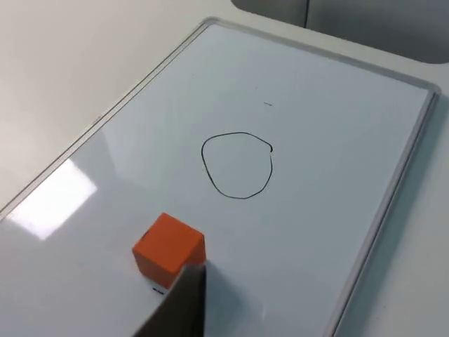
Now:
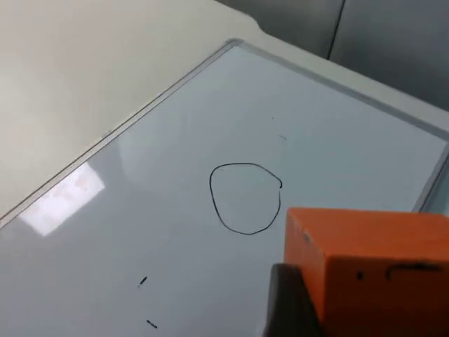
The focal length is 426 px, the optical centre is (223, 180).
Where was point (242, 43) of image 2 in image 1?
[218, 20]
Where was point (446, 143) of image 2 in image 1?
[427, 92]
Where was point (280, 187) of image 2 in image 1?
[271, 150]
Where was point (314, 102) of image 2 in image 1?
[296, 68]
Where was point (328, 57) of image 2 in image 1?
[305, 26]
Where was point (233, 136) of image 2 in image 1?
[220, 109]
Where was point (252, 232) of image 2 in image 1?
[248, 195]
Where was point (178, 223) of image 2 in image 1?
[175, 196]
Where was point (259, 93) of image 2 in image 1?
[240, 66]
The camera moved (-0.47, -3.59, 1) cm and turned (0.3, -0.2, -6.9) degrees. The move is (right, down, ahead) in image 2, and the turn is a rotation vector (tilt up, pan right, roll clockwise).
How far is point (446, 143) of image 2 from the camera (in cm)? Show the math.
In image 1: (427, 92)
Lens distortion: small
Corrected for the turn = (427, 92) rotated by (-0.3, 0.2, 6.9) degrees = (438, 119)
Parallax in y = 119 - 143 = -24 px
Pixels from centre = 119 - 180 = -61 px
Depth = (focal length · move down - pixels from centre · move ahead) / parallax = (426 · (-3.59) - (-61) · 1) / (-24) = (-1529.34 - (-61)) / (-24) = -1468.34 / (-24) = 61.2 cm
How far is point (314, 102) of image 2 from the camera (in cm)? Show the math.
In image 1: (296, 68)
Lens distortion: small
Corrected for the turn = (296, 68) rotated by (-0.3, 0.2, 6.9) degrees = (310, 80)
Parallax in y = 80 - 102 = -22 px
Pixels from centre = 80 - 180 = -100 px
Depth = (focal length · move down - pixels from centre · move ahead) / parallax = (426 · (-3.59) - (-100) · 1) / (-22) = (-1529.34 - (-100)) / (-22) = -1429.34 / (-22) = 65.0 cm
